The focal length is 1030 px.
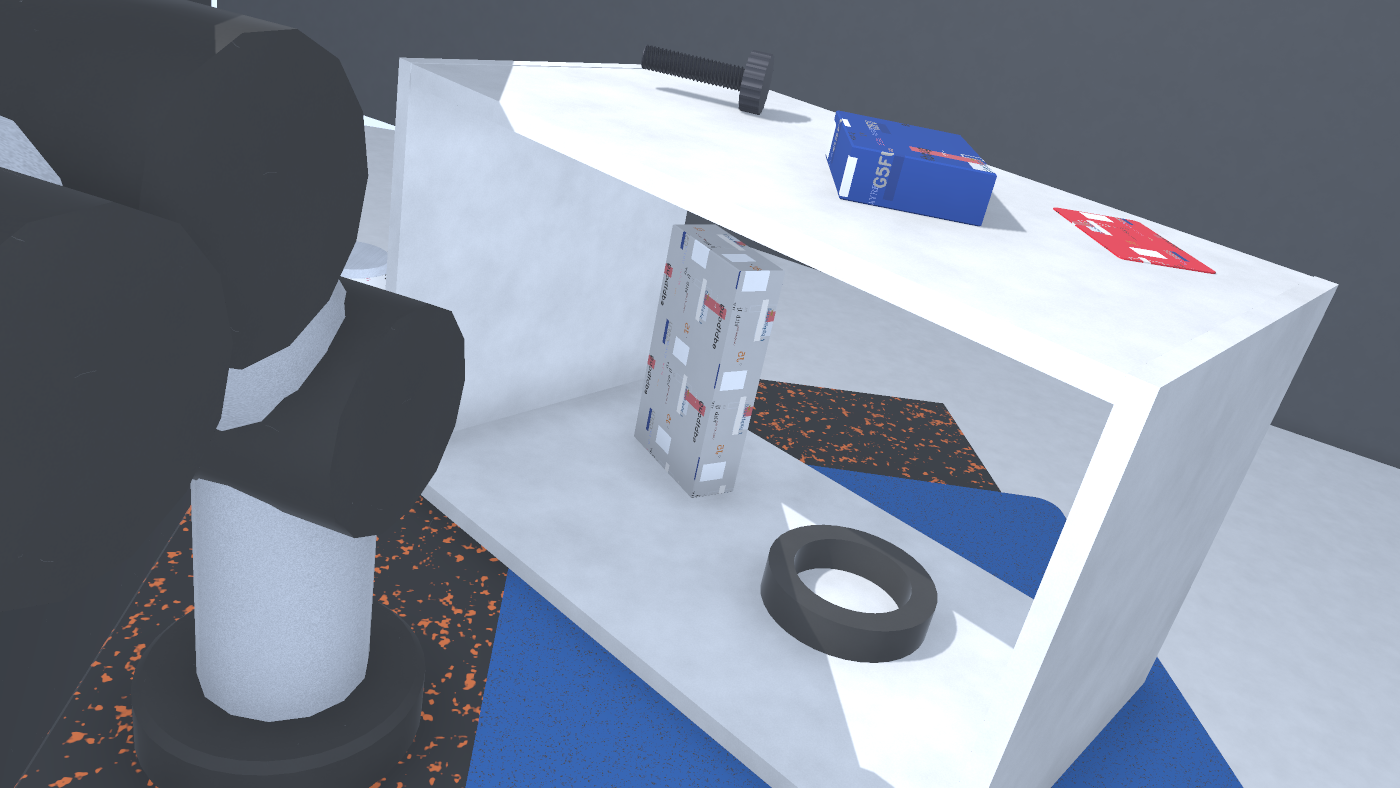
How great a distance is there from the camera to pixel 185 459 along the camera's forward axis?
11.16 inches

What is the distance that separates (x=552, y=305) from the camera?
0.782 meters

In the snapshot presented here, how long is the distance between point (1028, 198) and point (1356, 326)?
3374mm

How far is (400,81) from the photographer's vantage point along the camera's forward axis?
61.9 centimetres

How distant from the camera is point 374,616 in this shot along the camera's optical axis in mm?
537

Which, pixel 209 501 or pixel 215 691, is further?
pixel 215 691

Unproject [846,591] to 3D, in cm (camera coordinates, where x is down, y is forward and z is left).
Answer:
(12.9, 67.6, -9.6)

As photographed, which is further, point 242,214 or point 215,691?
point 215,691

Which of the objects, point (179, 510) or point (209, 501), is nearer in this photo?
point (209, 501)

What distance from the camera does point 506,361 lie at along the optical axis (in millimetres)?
772

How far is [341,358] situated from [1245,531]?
2.944 metres

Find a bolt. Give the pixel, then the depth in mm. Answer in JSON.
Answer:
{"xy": [718, 73], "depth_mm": 662}

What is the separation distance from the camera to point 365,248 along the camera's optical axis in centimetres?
75.7

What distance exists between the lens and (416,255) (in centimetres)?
67.0

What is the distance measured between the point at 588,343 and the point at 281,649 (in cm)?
42.3

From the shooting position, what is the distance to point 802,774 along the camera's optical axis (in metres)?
0.526

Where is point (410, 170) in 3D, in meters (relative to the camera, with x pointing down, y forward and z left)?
(-0.138, 0.639, 0.179)

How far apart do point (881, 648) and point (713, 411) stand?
0.648 ft
